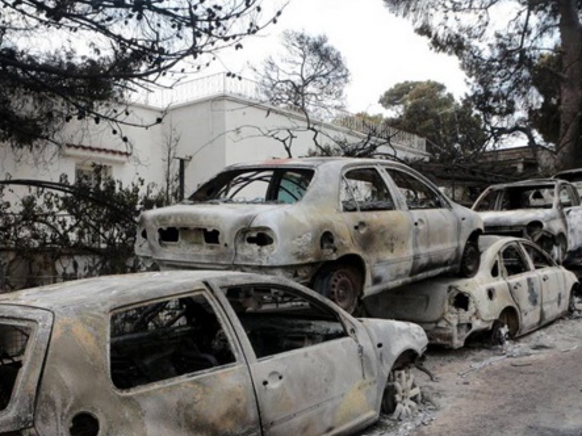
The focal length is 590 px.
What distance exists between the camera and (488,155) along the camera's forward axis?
21159mm

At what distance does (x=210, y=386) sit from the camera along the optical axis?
3227 mm

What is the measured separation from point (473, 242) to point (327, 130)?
11.3 metres

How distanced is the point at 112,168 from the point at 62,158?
1646 millimetres

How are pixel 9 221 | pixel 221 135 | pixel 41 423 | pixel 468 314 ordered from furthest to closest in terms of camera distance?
1. pixel 221 135
2. pixel 9 221
3. pixel 468 314
4. pixel 41 423

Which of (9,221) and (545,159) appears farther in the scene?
(545,159)

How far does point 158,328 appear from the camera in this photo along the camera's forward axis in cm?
428

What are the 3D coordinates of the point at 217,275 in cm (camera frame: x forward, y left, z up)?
(378, 47, -36)

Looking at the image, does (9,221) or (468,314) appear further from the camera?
(9,221)

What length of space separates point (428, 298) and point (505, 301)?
1091 millimetres

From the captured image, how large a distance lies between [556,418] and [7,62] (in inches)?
276

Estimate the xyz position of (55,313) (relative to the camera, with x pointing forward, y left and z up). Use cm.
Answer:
(288, 114, -46)

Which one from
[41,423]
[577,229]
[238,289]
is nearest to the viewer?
[41,423]

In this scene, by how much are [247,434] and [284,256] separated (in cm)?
179

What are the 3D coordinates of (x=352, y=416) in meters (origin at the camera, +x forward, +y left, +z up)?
(4.19, -0.44, -1.41)

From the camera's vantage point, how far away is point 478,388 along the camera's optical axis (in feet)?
19.0

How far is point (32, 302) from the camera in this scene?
120 inches

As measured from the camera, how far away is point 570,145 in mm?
20252

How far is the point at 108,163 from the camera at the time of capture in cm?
1307

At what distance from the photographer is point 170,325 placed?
441cm

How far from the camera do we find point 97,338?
2.90 metres

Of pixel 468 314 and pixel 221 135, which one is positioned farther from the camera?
pixel 221 135

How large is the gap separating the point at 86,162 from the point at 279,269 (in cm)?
880
